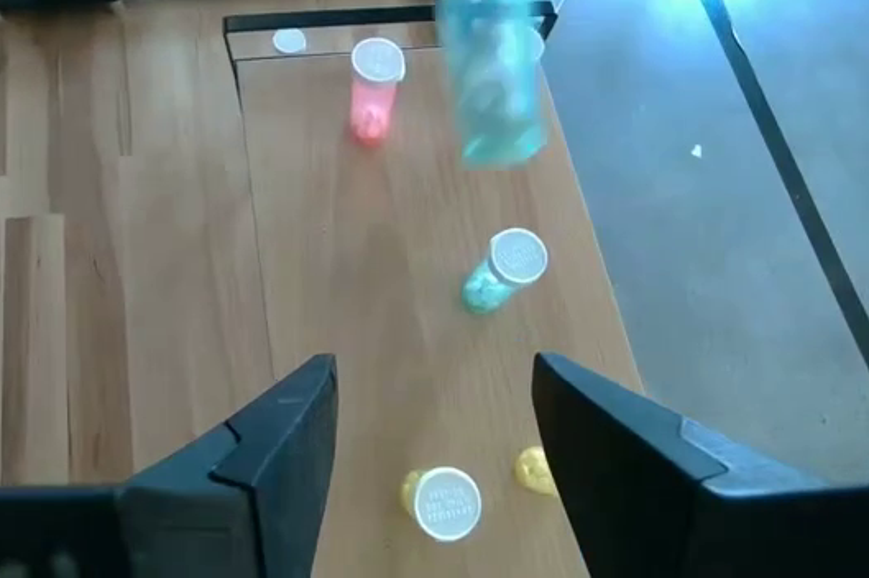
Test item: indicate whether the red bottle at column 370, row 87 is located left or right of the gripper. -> My answer: left.
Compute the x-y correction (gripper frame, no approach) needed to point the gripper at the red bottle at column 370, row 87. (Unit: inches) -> Move the gripper 0.9 inches left and 2.1 inches up.
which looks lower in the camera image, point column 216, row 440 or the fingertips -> Point column 216, row 440 is lower in the camera image.
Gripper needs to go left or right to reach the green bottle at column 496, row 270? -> Right!
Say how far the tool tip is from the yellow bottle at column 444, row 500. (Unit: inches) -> I estimate 4.5 inches.
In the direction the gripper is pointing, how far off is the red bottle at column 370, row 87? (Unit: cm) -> About 19.4 centimeters.
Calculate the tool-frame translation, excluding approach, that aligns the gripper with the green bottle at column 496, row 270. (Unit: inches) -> It's 1.4 inches right and 0.9 inches down.
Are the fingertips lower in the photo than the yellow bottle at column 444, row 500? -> No.
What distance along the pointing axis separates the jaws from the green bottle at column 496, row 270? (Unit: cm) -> Roughly 12.9 centimeters ahead of the tips.
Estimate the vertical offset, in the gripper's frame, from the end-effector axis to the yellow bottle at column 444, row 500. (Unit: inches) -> Move 3.7 inches down.
